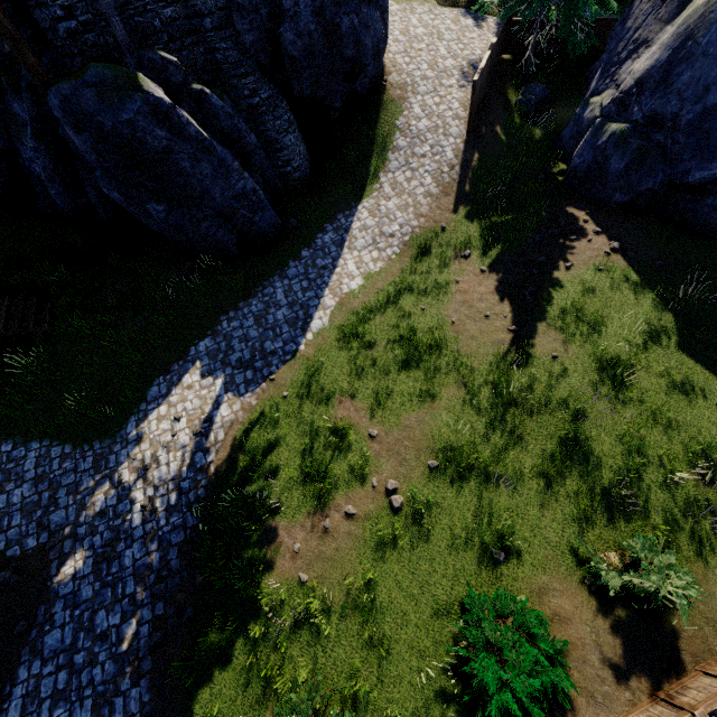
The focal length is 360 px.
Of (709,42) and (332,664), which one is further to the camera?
(709,42)

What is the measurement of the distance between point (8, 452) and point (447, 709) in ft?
42.5

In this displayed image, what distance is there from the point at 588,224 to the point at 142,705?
58.6 feet

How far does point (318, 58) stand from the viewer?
12.7 m

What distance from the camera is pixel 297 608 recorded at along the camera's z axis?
7648mm

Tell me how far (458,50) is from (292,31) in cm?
905

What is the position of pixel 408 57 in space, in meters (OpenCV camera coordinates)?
(2.26, -13.63, 16.25)

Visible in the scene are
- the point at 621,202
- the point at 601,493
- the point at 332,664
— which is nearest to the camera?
the point at 332,664

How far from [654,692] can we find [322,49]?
62.4ft

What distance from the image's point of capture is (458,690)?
268 inches

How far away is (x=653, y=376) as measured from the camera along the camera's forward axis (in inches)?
367

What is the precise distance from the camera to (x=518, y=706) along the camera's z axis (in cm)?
643

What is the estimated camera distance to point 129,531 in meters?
9.12

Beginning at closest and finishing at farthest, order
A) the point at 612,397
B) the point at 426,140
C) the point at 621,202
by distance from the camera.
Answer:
1. the point at 612,397
2. the point at 621,202
3. the point at 426,140

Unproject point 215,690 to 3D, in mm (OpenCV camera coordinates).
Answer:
(-2893, 6728, 7262)

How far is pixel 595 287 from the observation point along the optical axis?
11.0m

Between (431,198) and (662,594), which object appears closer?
(662,594)

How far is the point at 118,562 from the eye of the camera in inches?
345

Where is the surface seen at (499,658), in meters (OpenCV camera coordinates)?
(2.58, 5.50, 6.57)

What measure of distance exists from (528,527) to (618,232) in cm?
1025

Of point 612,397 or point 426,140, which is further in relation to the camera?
point 426,140

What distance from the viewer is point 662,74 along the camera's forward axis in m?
10.8

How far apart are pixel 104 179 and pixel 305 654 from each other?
1478 centimetres
